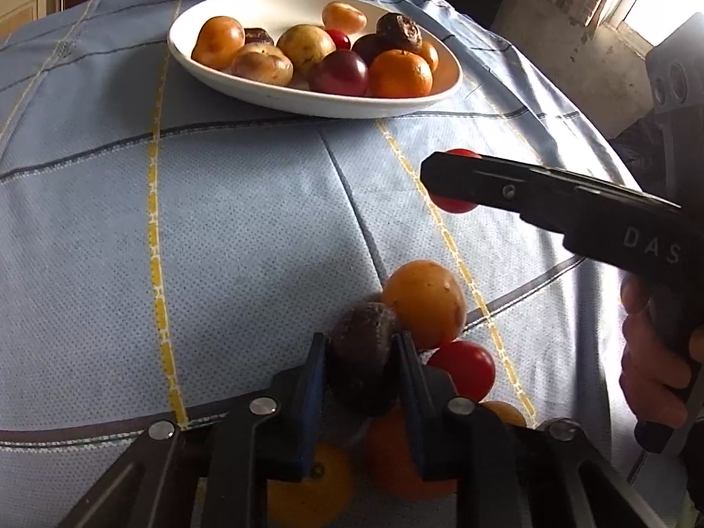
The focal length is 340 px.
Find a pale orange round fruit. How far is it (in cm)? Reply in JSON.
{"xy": [424, 294], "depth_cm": 13.8}
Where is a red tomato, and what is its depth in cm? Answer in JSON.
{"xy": [469, 365], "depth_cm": 12.8}
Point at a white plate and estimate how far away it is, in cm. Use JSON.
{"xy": [273, 9], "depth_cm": 27.9}
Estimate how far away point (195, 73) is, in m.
0.170
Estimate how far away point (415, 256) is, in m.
0.180
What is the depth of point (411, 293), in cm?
13.9
